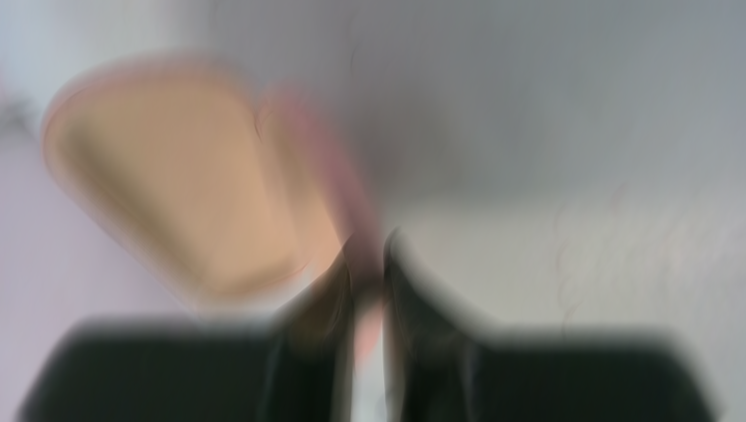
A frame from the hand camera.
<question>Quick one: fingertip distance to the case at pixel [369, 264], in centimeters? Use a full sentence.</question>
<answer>Right now, the case at pixel [369, 264] is 3.0 centimetres from the gripper tips.</answer>
